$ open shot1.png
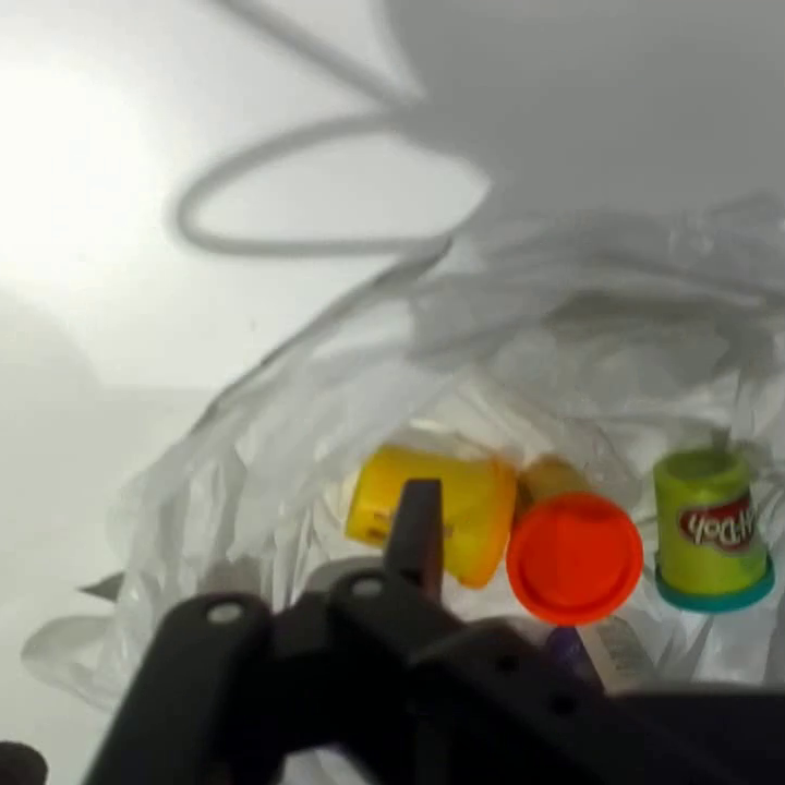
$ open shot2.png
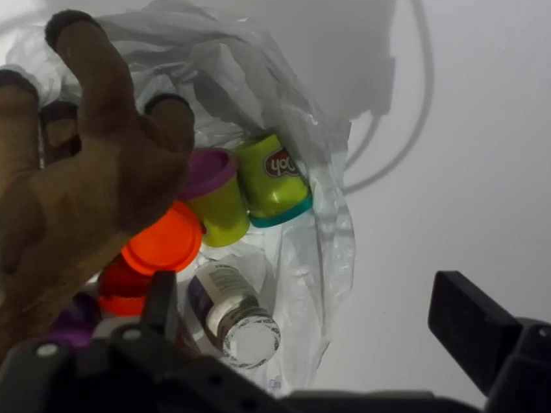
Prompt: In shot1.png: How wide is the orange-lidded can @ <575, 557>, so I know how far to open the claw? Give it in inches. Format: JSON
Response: {"value_in": 2.0}

